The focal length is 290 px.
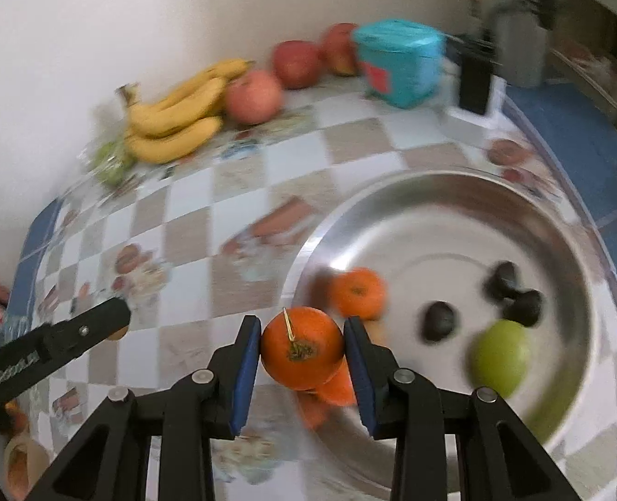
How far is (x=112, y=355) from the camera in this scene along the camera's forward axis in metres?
0.244

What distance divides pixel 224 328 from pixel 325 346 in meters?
0.144

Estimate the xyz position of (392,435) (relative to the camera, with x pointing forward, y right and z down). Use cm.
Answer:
(6.5, 2.4, 5.2)

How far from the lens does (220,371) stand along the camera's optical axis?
0.081 meters

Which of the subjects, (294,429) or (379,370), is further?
(294,429)

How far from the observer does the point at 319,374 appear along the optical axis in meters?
0.104

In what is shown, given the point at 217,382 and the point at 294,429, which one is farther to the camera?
the point at 294,429

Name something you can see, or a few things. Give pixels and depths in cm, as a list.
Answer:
- orange persimmon (302, 347): 10.4 cm

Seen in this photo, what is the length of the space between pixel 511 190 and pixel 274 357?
7.87 inches

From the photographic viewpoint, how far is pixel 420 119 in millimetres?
265

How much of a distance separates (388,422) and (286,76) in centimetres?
37.9

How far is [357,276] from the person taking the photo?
182 millimetres

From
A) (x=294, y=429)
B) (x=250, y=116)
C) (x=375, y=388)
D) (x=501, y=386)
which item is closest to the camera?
(x=375, y=388)

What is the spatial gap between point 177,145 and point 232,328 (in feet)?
0.840

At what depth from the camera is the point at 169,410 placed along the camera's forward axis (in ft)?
0.194

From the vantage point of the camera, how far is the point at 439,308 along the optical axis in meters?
0.164

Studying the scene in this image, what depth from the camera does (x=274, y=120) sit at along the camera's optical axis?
0.325 m

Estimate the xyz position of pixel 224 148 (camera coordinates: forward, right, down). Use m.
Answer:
(0.326, -0.104, -0.127)
